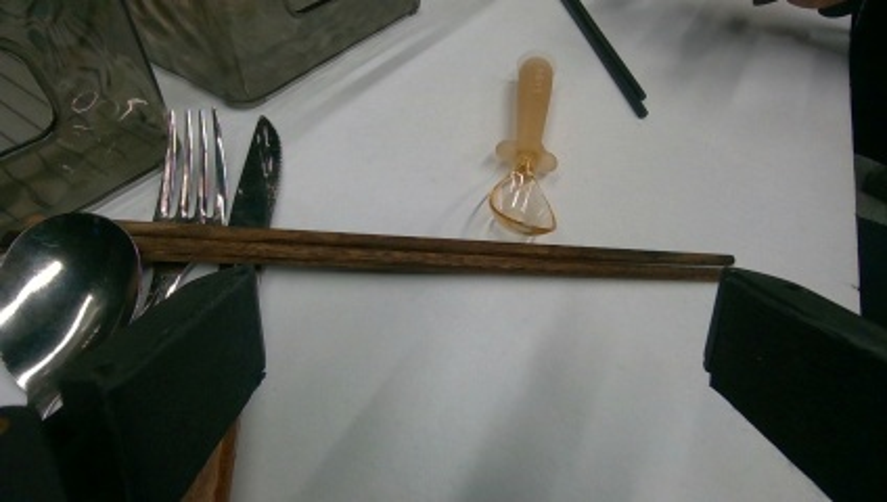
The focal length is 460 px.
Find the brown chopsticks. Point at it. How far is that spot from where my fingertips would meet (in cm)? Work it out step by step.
Where the fingertips would meet: pixel (482, 281), depth ≈ 11.4 cm
Brown chopsticks: pixel (419, 252), depth ≈ 16.0 cm
Ahead = object depth − fingertip depth = 16.0 − 11.4 = 4.6 cm
Right of the fingertips ≈ -1.8 cm
Down from the fingertips ≈ -0.7 cm
Straight-line distance = √(ahead² + right² + down²) = √(4.6² + (-1.8)² + (-0.7)²) = 5.0 cm
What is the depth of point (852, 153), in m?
0.25
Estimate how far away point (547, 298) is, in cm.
16.3
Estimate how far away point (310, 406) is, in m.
0.13
